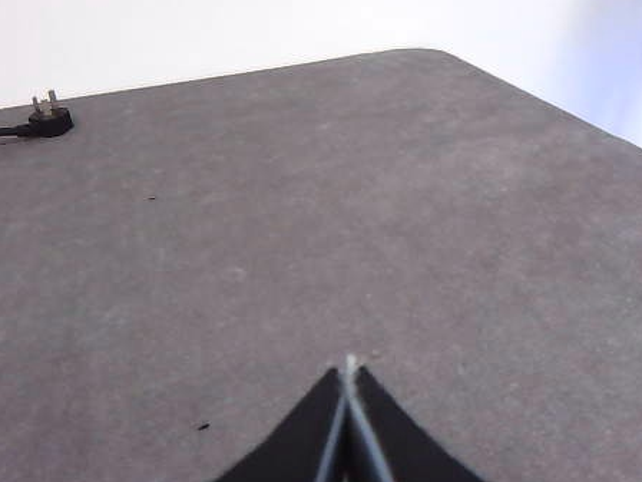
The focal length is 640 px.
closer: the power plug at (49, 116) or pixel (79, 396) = Pixel (79, 396).
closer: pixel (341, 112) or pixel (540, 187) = Pixel (540, 187).
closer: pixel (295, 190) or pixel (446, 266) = Pixel (446, 266).
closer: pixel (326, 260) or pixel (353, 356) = Pixel (353, 356).
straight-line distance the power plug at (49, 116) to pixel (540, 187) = 448 millimetres.
